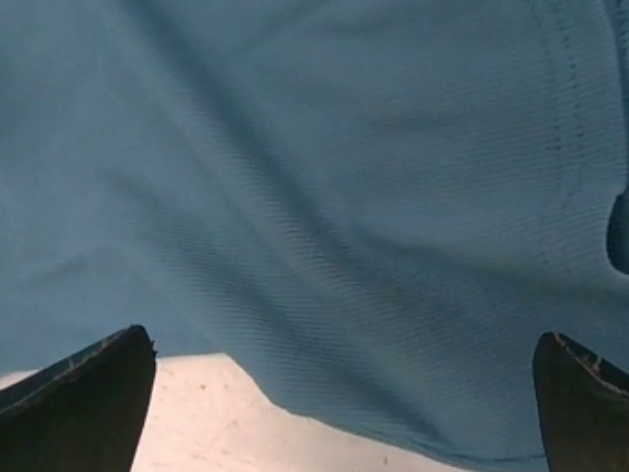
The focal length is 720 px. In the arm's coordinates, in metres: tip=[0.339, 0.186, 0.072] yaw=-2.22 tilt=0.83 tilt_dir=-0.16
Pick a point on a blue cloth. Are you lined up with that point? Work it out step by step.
Blue cloth: pixel (328, 103)
Where the gripper would land if it went straight down: (443, 298)
Offset right in the picture ≈ -0.036 m
Offset up in the picture ≈ 0.053 m
Picture right, in the arm's axes = (cos(yaw), sin(yaw)) = (cos(-2.22), sin(-2.22)) = (-0.605, -0.797)
Picture up, in the arm's axes = (-sin(yaw), cos(yaw)) = (0.797, -0.605)
Move = offset right × picture right + offset up × picture up = -0.036 × (-0.605, -0.797) + 0.053 × (0.797, -0.605) = (0.064, -0.003) m
Target = tip + move = (0.339, 0.186) + (0.064, -0.003) = (0.403, 0.183) m
Distance to move = √(0.064² + (-0.003)²) = 0.064 m
Lined up (within 0.02 m)? 0.064 ≥ 0.02, so no
